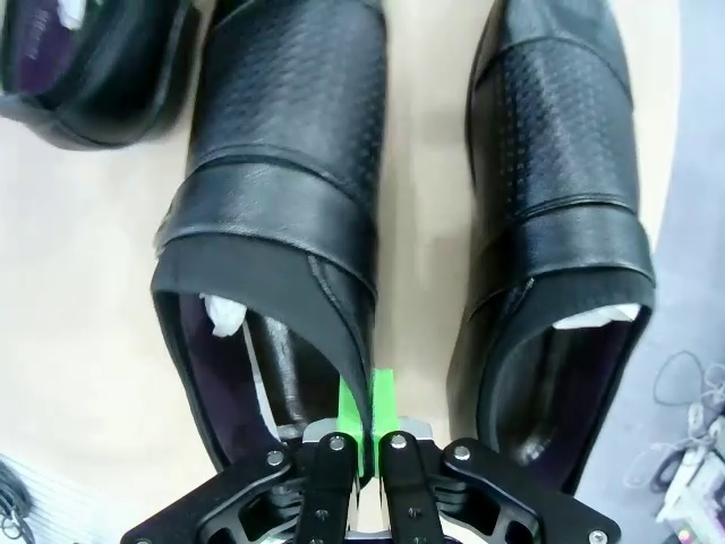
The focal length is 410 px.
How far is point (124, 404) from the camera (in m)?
0.255
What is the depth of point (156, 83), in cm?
15.5
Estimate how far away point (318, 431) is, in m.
0.112
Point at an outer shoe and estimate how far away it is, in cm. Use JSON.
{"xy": [267, 231], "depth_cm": 9.9}
